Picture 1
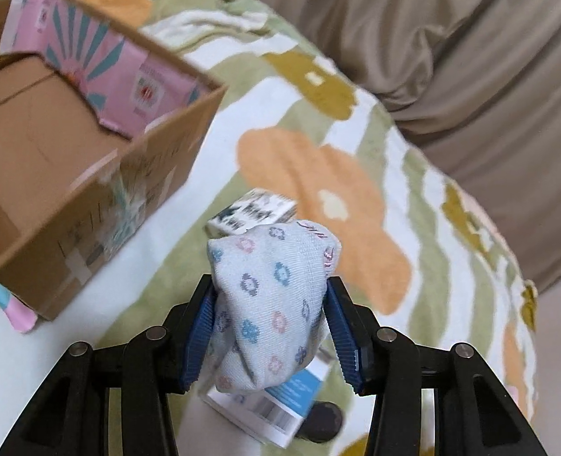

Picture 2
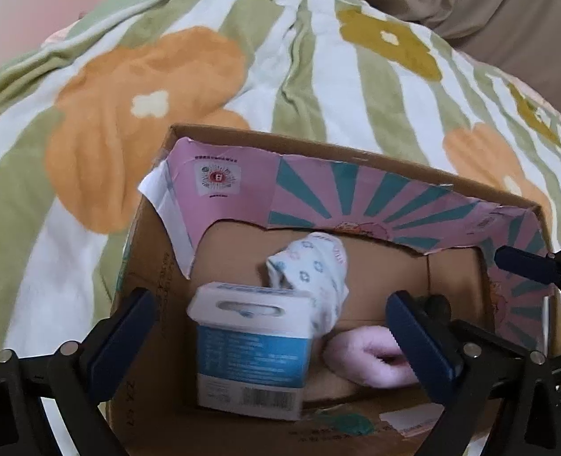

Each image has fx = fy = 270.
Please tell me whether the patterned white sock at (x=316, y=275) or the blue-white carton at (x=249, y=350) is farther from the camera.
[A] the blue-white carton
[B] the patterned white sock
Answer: [B]
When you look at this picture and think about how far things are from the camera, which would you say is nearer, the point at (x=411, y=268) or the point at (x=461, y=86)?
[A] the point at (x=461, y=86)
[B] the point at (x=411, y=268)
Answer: [B]
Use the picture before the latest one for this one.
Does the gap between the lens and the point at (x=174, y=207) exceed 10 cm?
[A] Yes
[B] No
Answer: [A]
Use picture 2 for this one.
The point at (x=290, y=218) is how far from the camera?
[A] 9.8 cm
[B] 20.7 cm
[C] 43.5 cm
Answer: [B]
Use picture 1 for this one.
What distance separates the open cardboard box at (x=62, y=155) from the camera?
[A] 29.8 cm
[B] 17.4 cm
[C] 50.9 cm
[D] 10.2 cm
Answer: [B]
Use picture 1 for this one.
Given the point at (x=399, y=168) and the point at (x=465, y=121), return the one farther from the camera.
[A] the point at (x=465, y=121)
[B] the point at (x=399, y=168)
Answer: [A]
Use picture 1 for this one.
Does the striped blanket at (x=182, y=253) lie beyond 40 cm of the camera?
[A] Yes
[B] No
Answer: [B]
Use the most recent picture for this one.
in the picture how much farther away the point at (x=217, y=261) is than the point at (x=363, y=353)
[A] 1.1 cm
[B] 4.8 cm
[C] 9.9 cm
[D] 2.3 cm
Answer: [B]
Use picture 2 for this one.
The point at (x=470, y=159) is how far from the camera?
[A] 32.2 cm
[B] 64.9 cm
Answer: [A]
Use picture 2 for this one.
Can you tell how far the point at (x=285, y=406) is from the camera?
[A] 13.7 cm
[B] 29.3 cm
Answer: [A]
